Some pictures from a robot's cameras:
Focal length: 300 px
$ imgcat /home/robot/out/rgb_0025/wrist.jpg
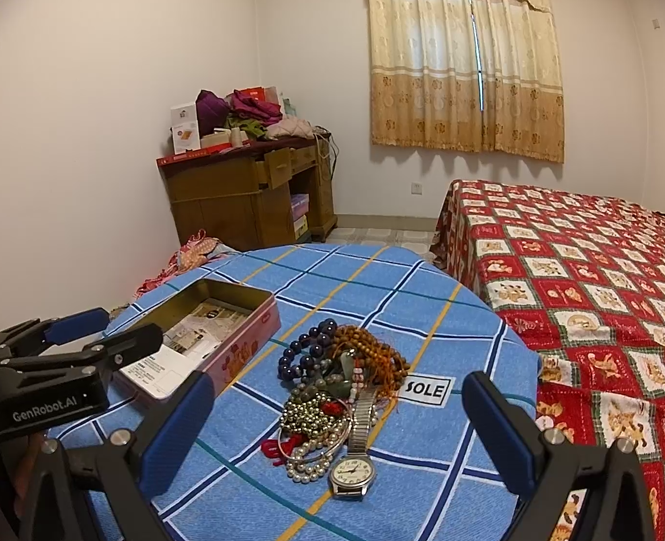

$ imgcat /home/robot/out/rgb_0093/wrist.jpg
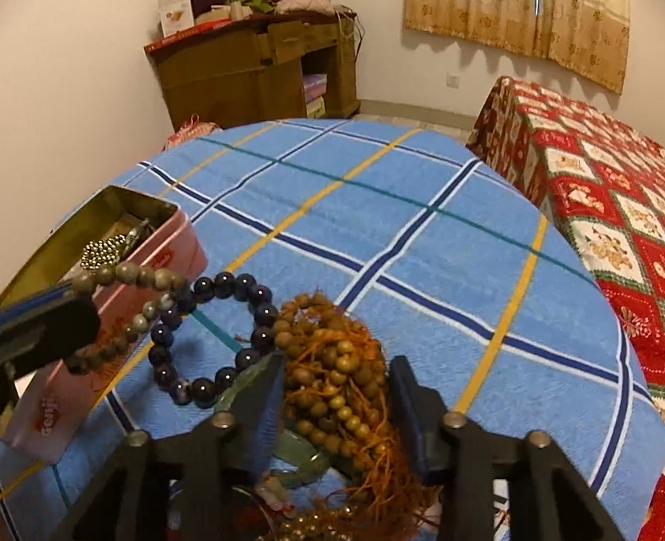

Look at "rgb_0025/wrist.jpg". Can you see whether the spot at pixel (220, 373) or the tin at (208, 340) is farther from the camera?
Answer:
tin at (208, 340)
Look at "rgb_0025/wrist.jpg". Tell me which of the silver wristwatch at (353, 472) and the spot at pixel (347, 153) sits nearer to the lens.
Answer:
silver wristwatch at (353, 472)
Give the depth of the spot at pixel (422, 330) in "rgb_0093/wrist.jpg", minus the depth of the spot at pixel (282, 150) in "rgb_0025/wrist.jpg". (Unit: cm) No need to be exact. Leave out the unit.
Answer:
-122
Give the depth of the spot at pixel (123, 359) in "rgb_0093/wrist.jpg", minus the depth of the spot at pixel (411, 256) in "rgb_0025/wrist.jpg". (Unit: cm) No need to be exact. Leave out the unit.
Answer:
-36
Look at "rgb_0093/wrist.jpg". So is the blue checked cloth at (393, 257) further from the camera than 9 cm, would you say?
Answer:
Yes.
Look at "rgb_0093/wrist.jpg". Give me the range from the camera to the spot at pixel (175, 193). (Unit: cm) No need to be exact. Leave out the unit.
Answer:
26
